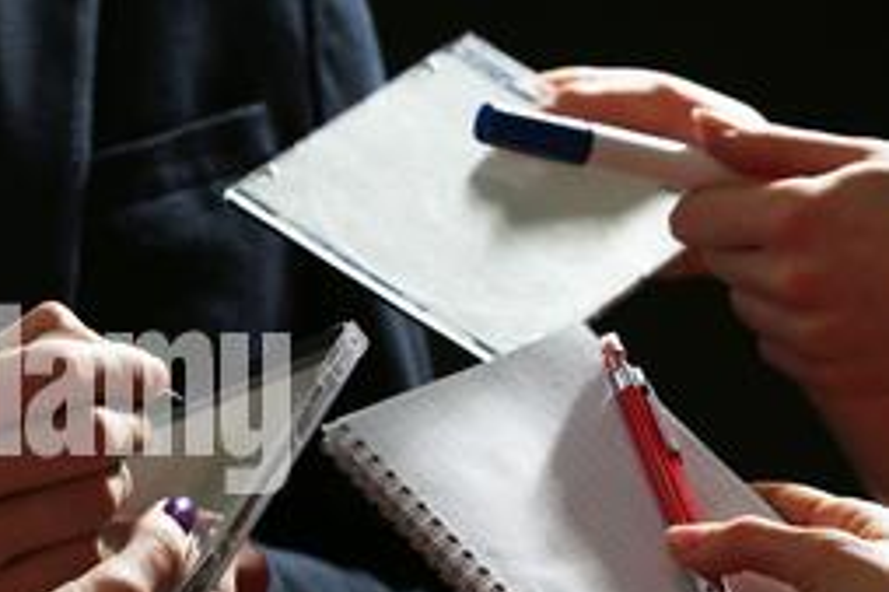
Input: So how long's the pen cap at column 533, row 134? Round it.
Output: ~5 centimeters
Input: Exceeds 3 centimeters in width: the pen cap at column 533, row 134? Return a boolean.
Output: false
